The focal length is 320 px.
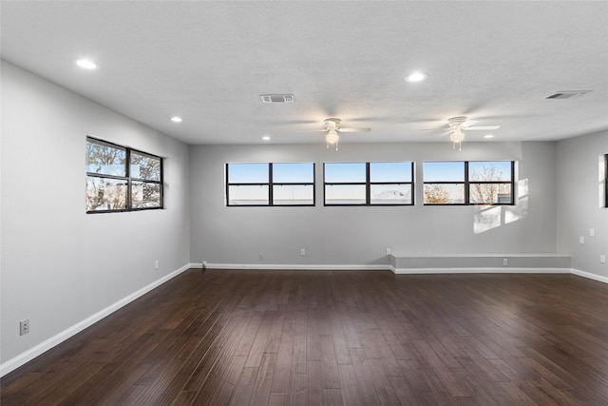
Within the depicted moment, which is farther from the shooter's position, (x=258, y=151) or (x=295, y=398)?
(x=258, y=151)

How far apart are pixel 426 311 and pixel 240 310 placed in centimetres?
232

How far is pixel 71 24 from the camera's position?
6.69 ft

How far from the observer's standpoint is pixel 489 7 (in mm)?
1856

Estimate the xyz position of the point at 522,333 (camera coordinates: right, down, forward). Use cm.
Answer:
(224, 134, 327)

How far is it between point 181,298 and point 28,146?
263 cm

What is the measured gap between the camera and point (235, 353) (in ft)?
9.45

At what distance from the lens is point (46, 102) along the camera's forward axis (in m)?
3.00

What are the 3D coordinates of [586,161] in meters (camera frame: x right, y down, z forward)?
(4.98, -0.74, 5.61)

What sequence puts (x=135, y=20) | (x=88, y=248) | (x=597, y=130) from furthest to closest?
(x=597, y=130), (x=88, y=248), (x=135, y=20)

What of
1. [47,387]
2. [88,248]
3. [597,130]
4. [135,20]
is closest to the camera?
[135,20]

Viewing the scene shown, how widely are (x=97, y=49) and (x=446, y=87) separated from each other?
3.07 metres

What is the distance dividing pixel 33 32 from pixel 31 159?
1.19 m

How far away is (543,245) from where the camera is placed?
6.33 meters

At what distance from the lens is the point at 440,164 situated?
21.2ft

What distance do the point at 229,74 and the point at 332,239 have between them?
13.8ft

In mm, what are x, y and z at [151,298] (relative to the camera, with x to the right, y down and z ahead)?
(-2180, 1358, 4547)

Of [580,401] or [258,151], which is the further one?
[258,151]

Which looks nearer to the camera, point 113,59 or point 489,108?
point 113,59

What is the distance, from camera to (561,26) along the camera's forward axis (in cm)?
205

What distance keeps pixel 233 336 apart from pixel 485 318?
9.47 ft

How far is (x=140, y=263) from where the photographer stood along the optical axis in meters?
4.68

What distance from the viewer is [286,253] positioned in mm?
6449
